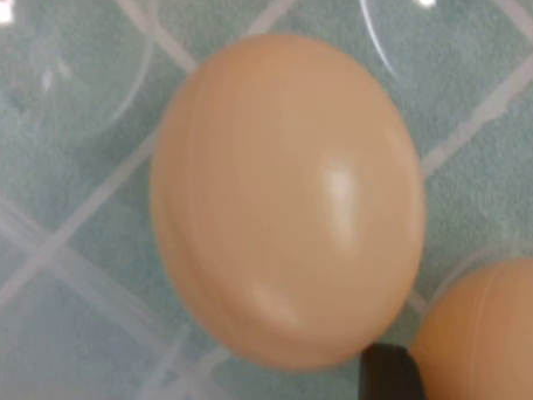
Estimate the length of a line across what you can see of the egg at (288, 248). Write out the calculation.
Actual span ≈ 5.0 cm
Edges: (288, 35), (288, 369)
Span in pixels = 369 − 35 = 334 px
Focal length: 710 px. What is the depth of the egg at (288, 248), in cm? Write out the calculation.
Depth = focal length × actual span / span in pixels = 710 × 5.0 / 334 = 10.6 cm
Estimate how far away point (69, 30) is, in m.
0.137
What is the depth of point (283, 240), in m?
0.098
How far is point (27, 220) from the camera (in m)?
0.148
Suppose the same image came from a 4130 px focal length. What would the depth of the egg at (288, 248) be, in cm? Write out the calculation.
Depth = focal length × actual span / span in pixels = 4130 × 5.0 / 334 = 61.8 cm
